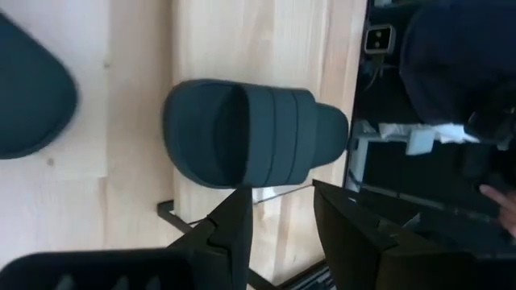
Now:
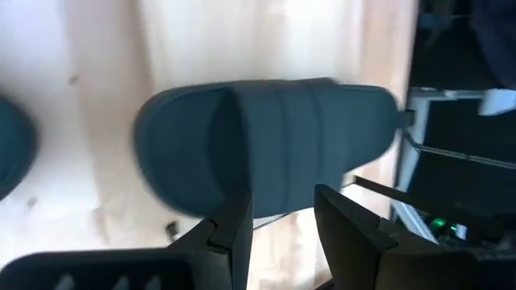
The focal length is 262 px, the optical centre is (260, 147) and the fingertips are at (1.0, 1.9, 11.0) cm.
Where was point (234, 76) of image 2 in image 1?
[235, 80]
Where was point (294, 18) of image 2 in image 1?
[278, 46]
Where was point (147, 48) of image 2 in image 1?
[176, 43]
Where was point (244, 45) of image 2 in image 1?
[242, 59]
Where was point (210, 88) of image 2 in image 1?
[223, 82]
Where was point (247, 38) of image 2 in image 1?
[245, 55]
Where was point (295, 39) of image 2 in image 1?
[277, 64]
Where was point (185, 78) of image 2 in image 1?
[201, 74]
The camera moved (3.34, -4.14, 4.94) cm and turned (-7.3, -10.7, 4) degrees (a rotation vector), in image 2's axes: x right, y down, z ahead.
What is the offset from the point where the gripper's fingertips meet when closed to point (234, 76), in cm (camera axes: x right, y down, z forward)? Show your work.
Match in image 1: (235, 80)
Lens distortion: small
With the camera's turn undone = (235, 80) rotated by (7.3, 10.7, -4) degrees = (278, 43)
Parallax in x = 278 - 234 = 44 px
Pixels from centre = 278 - 260 = 18 px
Depth = (focal length * move right - pixels from centre * move ahead) / parallax = (262 * 3.34 - 18 * 4.94) / 44 = (875.08 - 88.92) / 44 = 786.16 / 44 = 17.9 cm
Right of the camera = (x - centre x) * depth / focal length = (234 - 260) * 17.9 / 262 = -1.8 cm
Down from the camera = (y - centre y) * depth / focal length = (76 - 147) * 17.9 / 262 = -4.9 cm
From the fingertips = (right, down, depth) - fingertips = (-1.8, -4.9, 17.9) - (1.0, 1.9, 11.0) = (-2.8, -6.8, 6.9) cm
Between the fingers? no
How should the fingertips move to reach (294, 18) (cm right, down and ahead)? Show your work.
Match in image 1: (278, 46)
Lens distortion: small
With the camera's turn undone = (278, 46) rotated by (7.3, 10.7, -4) degrees = (322, -1)
Parallax in x = 322 - 294 = 28 px
Pixels from centre = 322 - 260 = 62 px
Depth = (focal length * move right - pixels from centre * move ahead) / parallax = (262 * 3.34 - 62 * 4.94) / 28 = (875.08 - 306.28) / 28 = 568.8 / 28 = 20.3 cm
Right of the camera = (x - centre x) * depth / focal length = (294 - 260) * 20.3 / 262 = 2.6 cm
Down from the camera = (y - centre y) * depth / focal length = (18 - 147) * 20.3 / 262 = -10.0 cm
From the fingertips = (right, down, depth) - fingertips = (2.6, -10.0, 20.3) - (1.0, 1.9, 11.0) = (1.6, -11.9, 9.3) cm
Between the fingers? no
